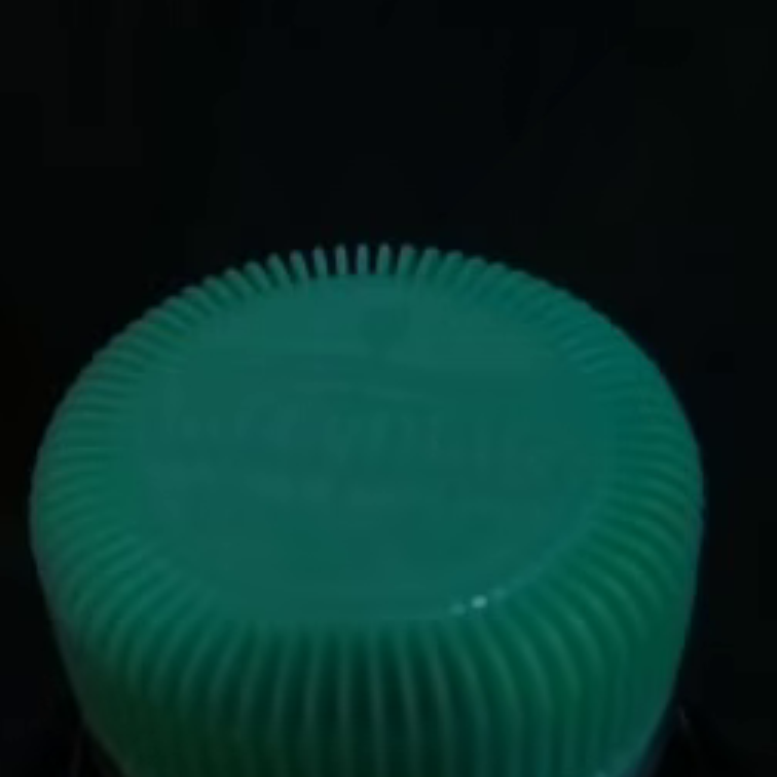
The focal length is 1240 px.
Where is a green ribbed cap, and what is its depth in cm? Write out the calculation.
Location: (368, 504)
Edges: (41, 575), (692, 575)
Apparent span = 692 - 41 = 651 px
Physical span ~ 3.6 cm
Depth = focal length * physical span / apparent span = 1240 * 3.6 / 651 = 6.9 cm
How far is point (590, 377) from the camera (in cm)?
7.2
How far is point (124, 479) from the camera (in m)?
0.069
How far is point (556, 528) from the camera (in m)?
0.064
